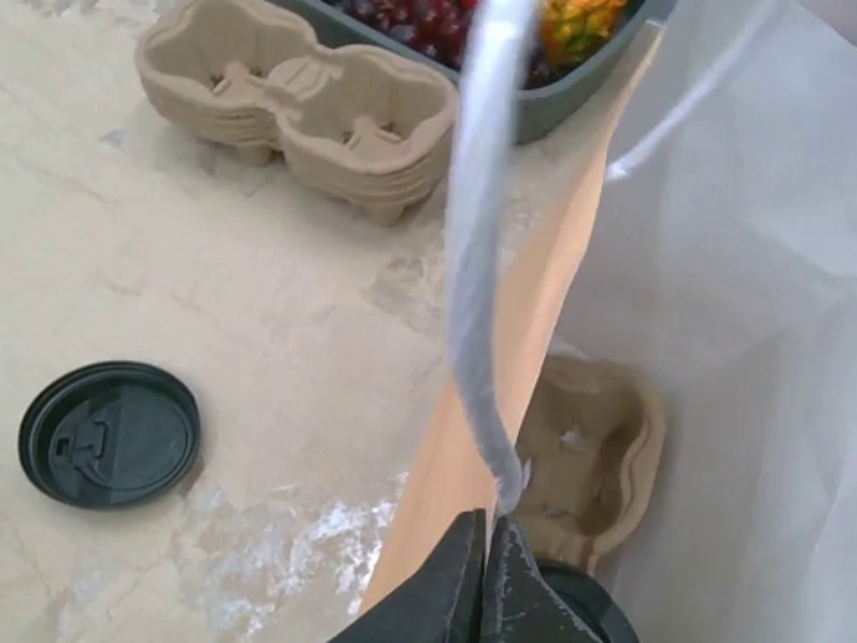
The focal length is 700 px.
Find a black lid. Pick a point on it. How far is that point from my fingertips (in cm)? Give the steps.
Where the fingertips would meet: at (489, 536), depth: about 14.8 cm
Black lid: at (110, 436), depth: about 40.5 cm
Forward = object depth - fingertip depth = 40.5 - 14.8 = 25.7 cm
Right of the fingertips: about -23.5 cm
Down from the fingertips: about -1.5 cm
Total distance = sqrt(forward^2 + right^2 + down^2) = sqrt(25.7^2 + (-23.5)^2 + (-1.5)^2) = 34.9 cm
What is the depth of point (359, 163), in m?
0.432
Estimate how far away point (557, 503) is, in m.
0.388
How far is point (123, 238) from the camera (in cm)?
47.3
